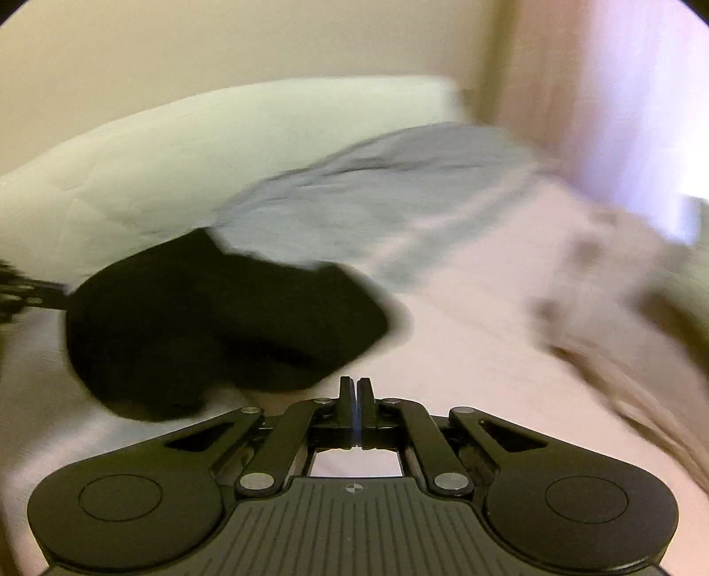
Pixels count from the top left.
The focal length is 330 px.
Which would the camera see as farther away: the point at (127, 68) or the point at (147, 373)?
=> Depth comparison of the point at (127, 68) and the point at (147, 373): the farther is the point at (127, 68).
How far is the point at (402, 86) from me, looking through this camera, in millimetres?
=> The point at (402, 86) lies at roughly 935 mm from the camera.
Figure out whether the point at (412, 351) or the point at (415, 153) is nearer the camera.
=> Depth-wise, of the point at (415, 153) and the point at (412, 351), the nearer is the point at (412, 351).
